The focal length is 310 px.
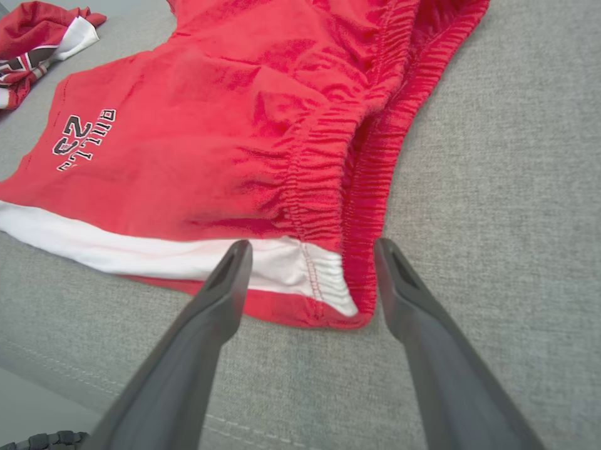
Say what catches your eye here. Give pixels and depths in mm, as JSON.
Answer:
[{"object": "garment", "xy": [226, 125], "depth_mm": 165}]

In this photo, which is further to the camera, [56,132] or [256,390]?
[56,132]

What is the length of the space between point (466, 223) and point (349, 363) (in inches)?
2.66

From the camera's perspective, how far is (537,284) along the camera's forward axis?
0.10 metres

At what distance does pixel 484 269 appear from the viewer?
106 mm

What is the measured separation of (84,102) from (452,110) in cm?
26.9

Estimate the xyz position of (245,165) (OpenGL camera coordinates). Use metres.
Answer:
(-0.019, 0.021, -0.108)

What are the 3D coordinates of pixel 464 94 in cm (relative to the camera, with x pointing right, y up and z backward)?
(7.4, 5.9, -13.7)

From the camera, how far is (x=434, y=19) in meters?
0.14

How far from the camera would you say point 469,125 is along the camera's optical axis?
12.9cm

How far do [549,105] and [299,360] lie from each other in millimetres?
143

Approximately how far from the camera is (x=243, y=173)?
0.11 metres

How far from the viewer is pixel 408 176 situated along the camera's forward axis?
12.9 cm

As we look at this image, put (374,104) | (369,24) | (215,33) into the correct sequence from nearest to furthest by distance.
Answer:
(374,104), (369,24), (215,33)

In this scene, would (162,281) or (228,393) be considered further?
(162,281)

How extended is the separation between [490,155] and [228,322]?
0.12 meters

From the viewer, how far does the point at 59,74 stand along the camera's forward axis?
343 mm

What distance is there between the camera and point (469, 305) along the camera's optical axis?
0.343ft
